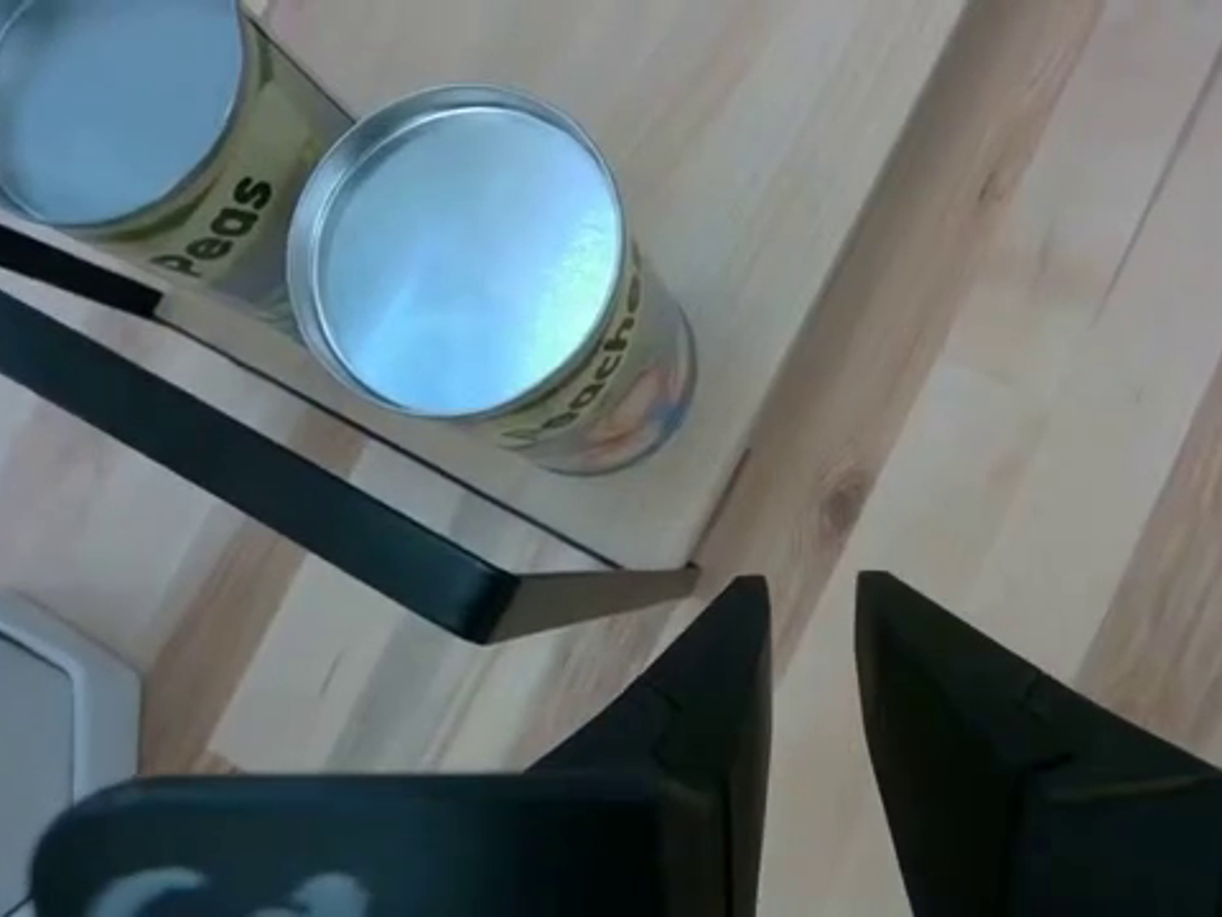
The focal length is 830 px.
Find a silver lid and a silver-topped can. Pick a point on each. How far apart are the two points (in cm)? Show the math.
Silver lid: at (456, 238), depth: about 16.3 cm
Silver-topped can: at (141, 126), depth: about 17.2 cm
Offset across the image: about 7.5 cm
Depth offset = 17.2 - 16.3 = 0.9 cm
Straight-line distance = sqrt(offset across the image^2 + depth offset^2) = sqrt(7.5^2 + 0.9^2) = 7.6 cm
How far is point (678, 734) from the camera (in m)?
0.064
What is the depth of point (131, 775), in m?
0.295
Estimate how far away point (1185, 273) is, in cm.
28.7
